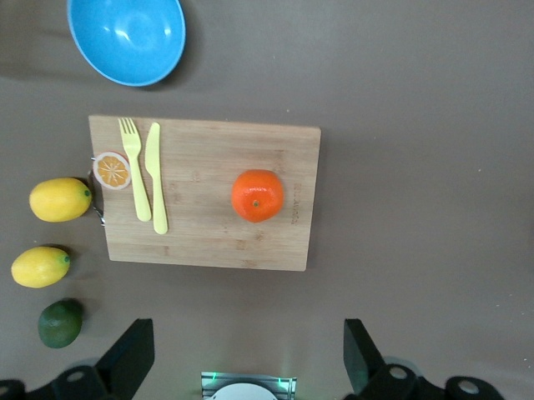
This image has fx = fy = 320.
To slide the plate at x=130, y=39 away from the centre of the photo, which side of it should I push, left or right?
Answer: right
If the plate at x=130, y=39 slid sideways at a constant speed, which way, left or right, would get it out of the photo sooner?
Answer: left
